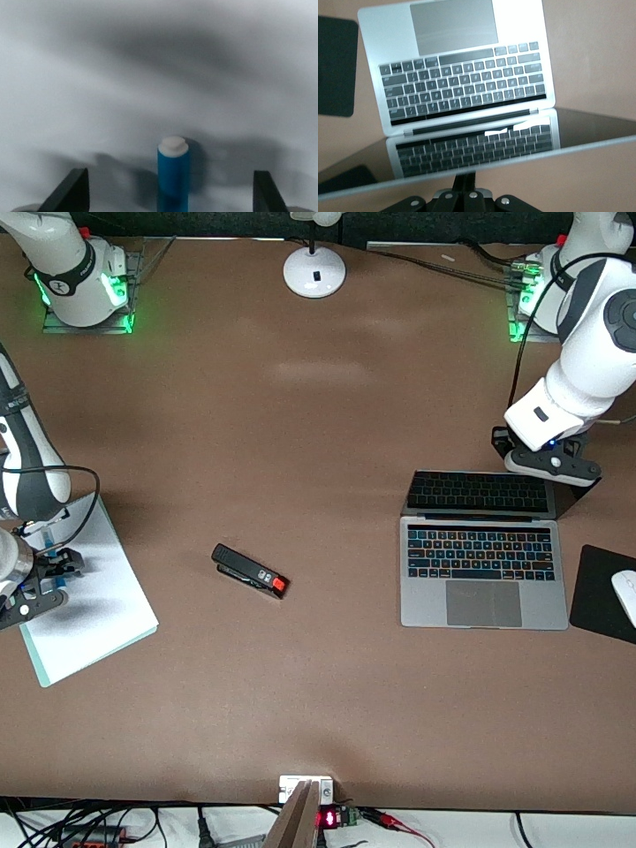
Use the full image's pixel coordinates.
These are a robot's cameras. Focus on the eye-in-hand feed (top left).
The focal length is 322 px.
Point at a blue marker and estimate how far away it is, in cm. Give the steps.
Pixel: (173, 197)
Edge pixels: (157, 199), (187, 199)
Size in the image = 187 - 157 = 30 px
Physical size ≈ 1.5 cm
Distance = focal length × physical size / size in the image = 322 × 1.5 / 30 = 16.1 cm
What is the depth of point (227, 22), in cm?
15.4
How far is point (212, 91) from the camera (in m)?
0.162
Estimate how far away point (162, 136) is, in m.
0.168
